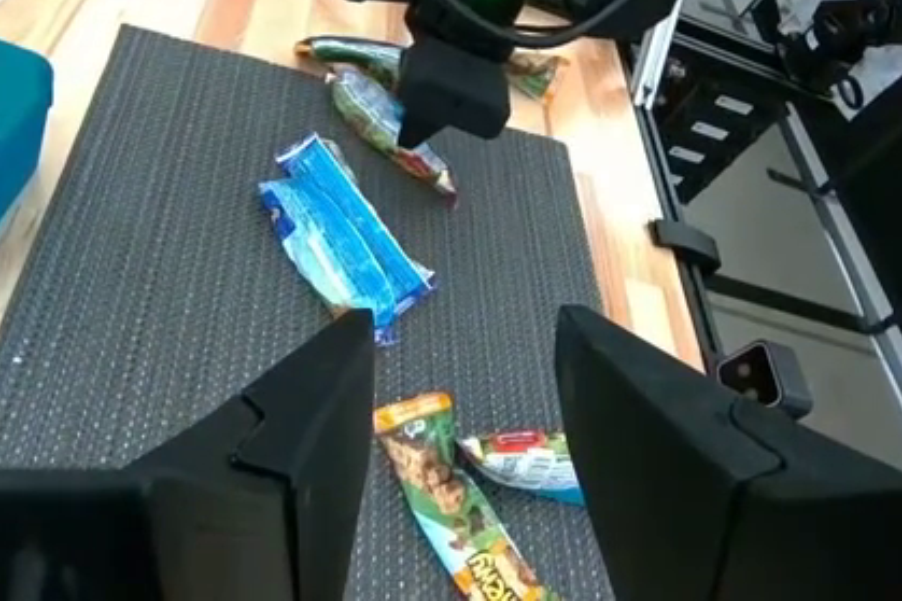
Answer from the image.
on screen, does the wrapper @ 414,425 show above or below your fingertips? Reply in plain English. The wrapper @ 414,425 appears below the fingertips in the camera image.
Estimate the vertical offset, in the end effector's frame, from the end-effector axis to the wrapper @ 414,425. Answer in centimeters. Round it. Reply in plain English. The gripper's vertical error to the wrapper @ 414,425, expressed in its own frame, is 17 centimeters down.
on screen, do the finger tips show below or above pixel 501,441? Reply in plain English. In the shot, the finger tips are above pixel 501,441.
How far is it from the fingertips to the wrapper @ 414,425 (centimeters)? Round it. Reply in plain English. Right now, the wrapper @ 414,425 is 27 centimeters from the gripper tips.
